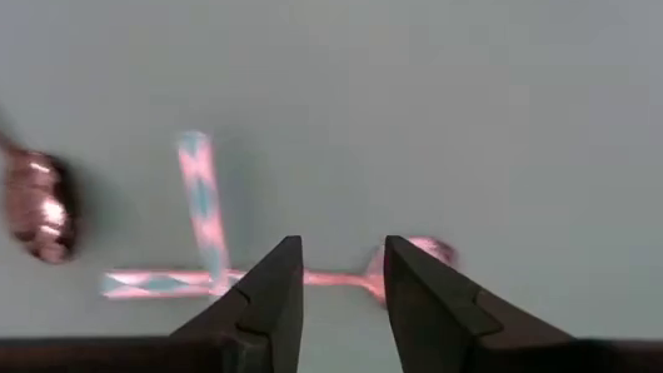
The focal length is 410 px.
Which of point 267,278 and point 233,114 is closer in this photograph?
point 267,278

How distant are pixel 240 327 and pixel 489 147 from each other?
178 mm

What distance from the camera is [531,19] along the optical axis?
0.667 ft

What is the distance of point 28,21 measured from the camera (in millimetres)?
176

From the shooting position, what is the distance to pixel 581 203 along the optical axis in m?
0.21

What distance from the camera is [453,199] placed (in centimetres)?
20.7

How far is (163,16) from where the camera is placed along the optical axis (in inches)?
7.21

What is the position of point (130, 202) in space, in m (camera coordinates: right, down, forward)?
(-0.096, 0.008, 0.189)

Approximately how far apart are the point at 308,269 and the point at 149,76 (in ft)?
0.39

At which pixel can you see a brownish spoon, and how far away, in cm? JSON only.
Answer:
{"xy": [38, 209], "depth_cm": 17.4}

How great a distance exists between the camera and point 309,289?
0.20 m

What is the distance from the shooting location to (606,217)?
21.7cm

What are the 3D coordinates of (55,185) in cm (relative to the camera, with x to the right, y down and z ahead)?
(-12.6, 0.0, 17.8)

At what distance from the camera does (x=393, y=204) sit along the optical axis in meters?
0.20

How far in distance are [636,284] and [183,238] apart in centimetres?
23.7

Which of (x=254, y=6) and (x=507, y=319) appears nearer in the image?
(x=507, y=319)

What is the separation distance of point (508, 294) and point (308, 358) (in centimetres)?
10.9

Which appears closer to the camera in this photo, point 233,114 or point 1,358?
point 1,358
